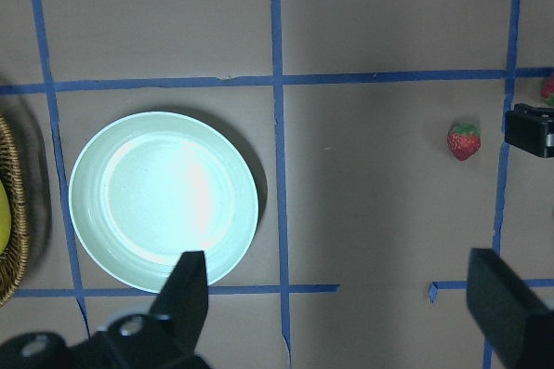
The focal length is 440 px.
If the gripper shifted slightly right, as seen from its camera, would its distance to the strawberry at pixel [463, 139] become larger or smaller?
A: smaller
B: larger
A: smaller

Sharing only one half of the picture, right or left, which half would mostly leave out the strawberry at pixel [463, 139]?
A: left
B: right
A: left

